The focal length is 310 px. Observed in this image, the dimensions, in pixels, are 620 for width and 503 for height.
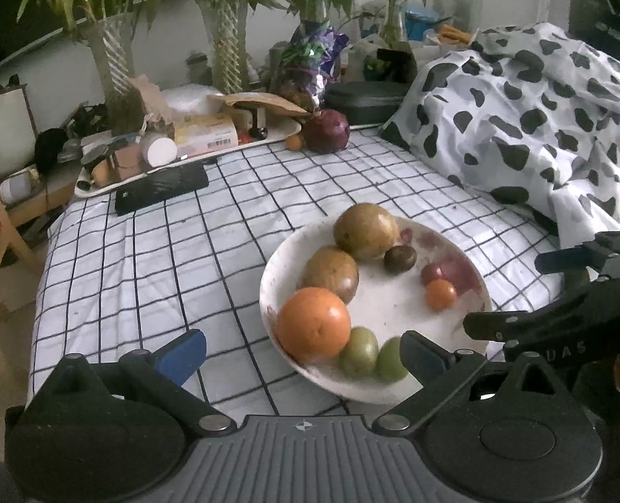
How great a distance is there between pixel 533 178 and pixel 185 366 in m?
0.47

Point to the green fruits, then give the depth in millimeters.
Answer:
(359, 352), 204 millimeters

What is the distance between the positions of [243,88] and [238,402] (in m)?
0.59

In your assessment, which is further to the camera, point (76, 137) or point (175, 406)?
point (76, 137)

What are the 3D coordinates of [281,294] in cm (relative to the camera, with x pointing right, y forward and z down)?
(-2.5, 25.8, 3.7)

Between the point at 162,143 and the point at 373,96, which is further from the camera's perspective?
the point at 373,96

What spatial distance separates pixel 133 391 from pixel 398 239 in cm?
28.7

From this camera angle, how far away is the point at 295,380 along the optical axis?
0.719 ft

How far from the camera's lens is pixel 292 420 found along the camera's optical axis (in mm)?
62

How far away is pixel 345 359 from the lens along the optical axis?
205 millimetres

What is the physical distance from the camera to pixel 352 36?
99.4 centimetres

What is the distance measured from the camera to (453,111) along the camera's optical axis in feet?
1.50

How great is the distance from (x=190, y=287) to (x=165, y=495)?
26.8 cm

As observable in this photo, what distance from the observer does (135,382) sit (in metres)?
0.07

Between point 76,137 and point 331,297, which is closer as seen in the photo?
point 331,297

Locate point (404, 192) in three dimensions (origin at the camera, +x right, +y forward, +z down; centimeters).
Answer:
(13.1, 40.6, -8.3)

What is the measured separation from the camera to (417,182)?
1.404 ft

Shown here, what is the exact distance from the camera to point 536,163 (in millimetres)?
346
